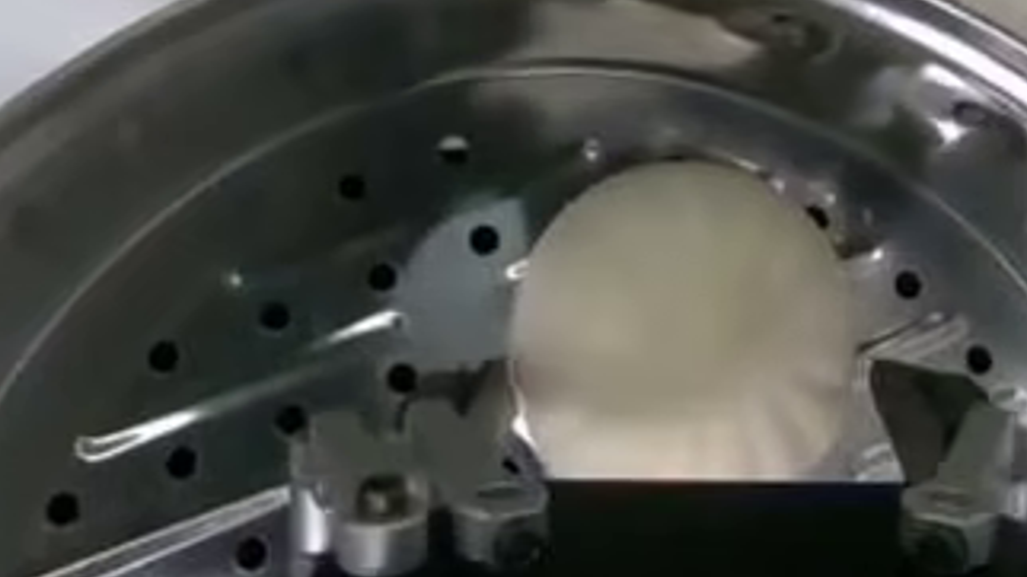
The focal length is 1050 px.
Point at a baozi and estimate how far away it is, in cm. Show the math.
Pixel: (671, 317)
Edge pixels: (511, 320), (862, 320)
Size in the image = 862 − 511 = 351 px
True size ≈ 7.3 cm
Distance = focal length × true size / size in the image = 1050 × 7.3 / 351 = 21.8 cm
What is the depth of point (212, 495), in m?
0.223
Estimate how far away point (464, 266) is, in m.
0.242
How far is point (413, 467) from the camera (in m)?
0.160
